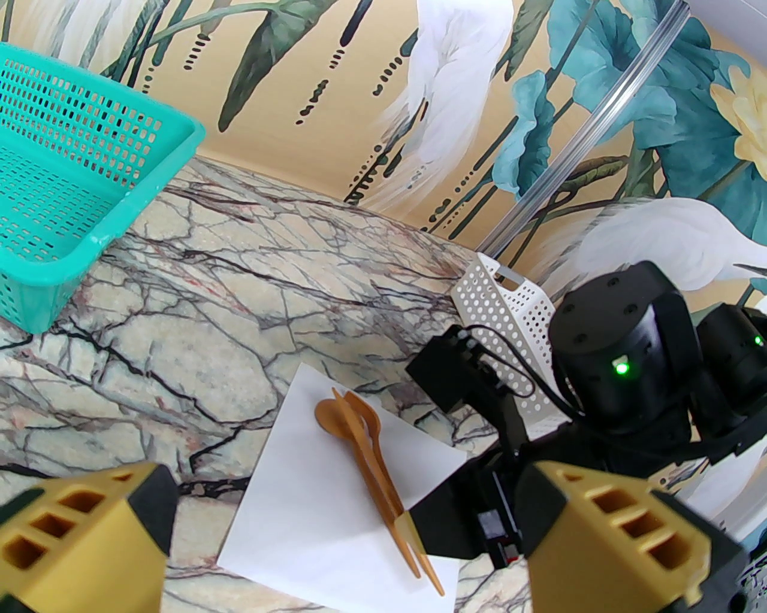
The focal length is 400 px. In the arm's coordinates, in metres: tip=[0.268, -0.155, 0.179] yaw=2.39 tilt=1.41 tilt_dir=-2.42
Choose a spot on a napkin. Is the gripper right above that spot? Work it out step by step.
Napkin: pixel (310, 535)
Spot straight below the gripper: (186, 566)
Error right in the picture ≈ 0.083 m
Error up in the picture ≈ 0.042 m
Picture right, in the arm's axes = (cos(yaw), sin(yaw)) = (cos(2.39), sin(2.39)) = (-0.731, 0.683)
Picture up, in the arm's axes = (-sin(yaw), cos(yaw)) = (-0.683, -0.731)
Move = error right * picture right + error up * picture up = 0.083 * (-0.731, 0.683) + 0.042 * (-0.683, -0.731) = (-0.089, 0.026) m
Target = tip + move = (0.268, -0.155) + (-0.089, 0.026) = (0.179, -0.129) m
Length of the move = sqrt((-0.089)^2 + 0.026^2) = 0.093 m
Lined up (within 0.02 m)? 0.093 >= 0.02, so no
